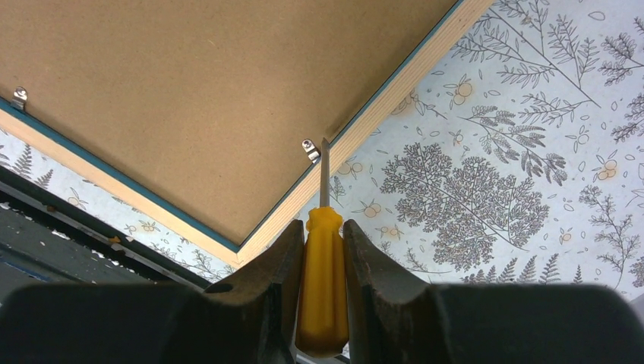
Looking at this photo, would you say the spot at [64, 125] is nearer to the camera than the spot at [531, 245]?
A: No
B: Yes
B
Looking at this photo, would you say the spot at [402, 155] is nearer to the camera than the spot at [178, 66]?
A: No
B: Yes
A
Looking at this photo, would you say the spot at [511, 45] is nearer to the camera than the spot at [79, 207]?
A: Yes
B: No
A
